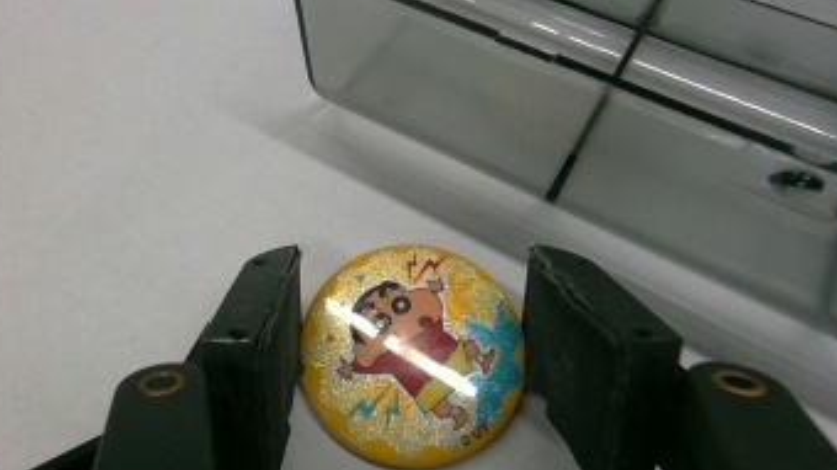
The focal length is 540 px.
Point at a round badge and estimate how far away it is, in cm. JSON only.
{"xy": [412, 335], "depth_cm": 9.0}
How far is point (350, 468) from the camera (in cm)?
9.1
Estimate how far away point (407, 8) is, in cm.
8.9
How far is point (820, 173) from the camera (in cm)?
7.4
